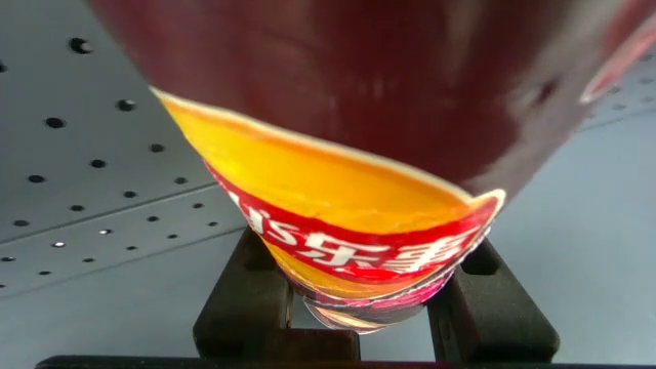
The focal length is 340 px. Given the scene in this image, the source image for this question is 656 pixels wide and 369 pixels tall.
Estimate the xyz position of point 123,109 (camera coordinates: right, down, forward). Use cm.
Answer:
(-7.6, -2.9, 12.3)

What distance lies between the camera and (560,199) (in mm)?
235

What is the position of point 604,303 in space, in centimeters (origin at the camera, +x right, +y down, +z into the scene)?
(16.6, 7.0, 19.9)

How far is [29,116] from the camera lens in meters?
0.11

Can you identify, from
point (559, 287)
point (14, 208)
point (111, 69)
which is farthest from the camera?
point (559, 287)

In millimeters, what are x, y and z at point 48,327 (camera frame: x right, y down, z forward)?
(-161, 81, 190)

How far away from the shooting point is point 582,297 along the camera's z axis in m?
0.20

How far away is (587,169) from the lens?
24.9cm

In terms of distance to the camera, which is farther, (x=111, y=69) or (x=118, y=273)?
(x=118, y=273)

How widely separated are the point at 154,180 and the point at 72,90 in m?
0.06

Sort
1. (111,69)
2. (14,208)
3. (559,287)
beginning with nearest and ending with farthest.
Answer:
(111,69)
(14,208)
(559,287)

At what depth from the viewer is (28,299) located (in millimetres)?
199

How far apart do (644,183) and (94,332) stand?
38.0 cm

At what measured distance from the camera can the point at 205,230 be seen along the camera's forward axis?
0.21 m

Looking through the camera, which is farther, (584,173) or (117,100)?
(584,173)

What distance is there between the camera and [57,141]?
125 mm

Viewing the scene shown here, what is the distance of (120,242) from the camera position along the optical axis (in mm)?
191

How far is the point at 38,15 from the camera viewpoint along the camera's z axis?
9.1 centimetres

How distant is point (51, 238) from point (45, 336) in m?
0.07

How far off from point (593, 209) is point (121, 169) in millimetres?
292

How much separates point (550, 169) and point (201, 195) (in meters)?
0.24

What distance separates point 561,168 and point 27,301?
368mm

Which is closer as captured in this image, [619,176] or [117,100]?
[117,100]
